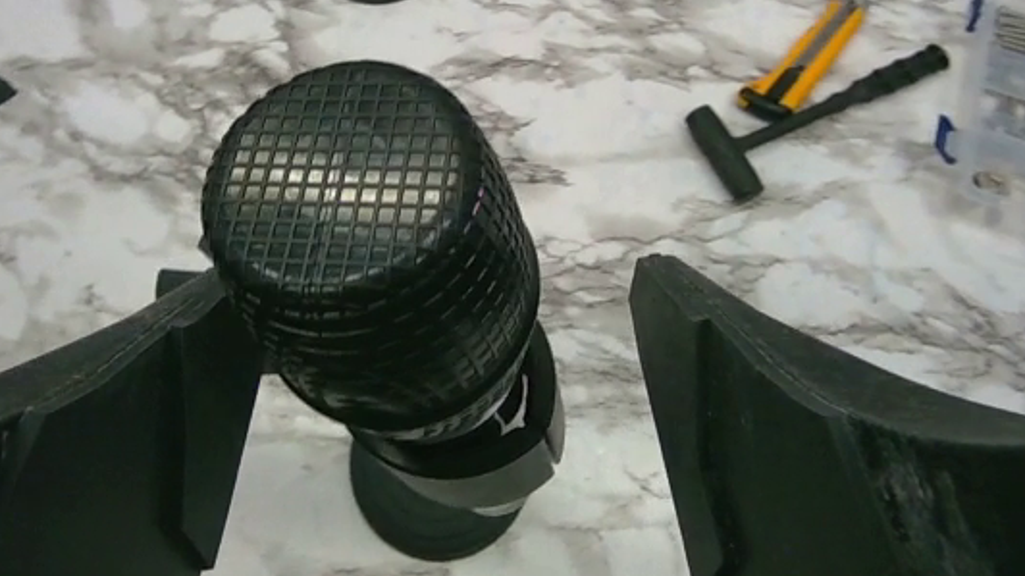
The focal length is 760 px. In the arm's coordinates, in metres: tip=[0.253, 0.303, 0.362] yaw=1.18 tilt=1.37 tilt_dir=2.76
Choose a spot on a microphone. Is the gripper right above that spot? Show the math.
Microphone: at (367, 239)
Where the gripper would land: (450, 277)
Error right in the picture ≈ -0.003 m
Error up in the picture ≈ -0.019 m, ignoring height (the point only appears above the landing spot because of the viewpoint)
Picture right, in the arm's axes = (cos(yaw), sin(yaw)) = (cos(1.18), sin(1.18)) = (0.381, 0.925)
Picture up, in the arm's axes = (-sin(yaw), cos(yaw)) = (-0.925, 0.381)
Move = error right * picture right + error up * picture up = -0.003 * (0.381, 0.925) + (-0.019) * (-0.925, 0.381) = (0.016, -0.010) m
New position = tip + move = (0.253, 0.303) + (0.016, -0.010) = (0.269, 0.293) m
Distance to move = sqrt(0.016^2 + (-0.010)^2) = 0.019 m
Lined up (within 0.02 m)? 0.019 < 0.02, so yes
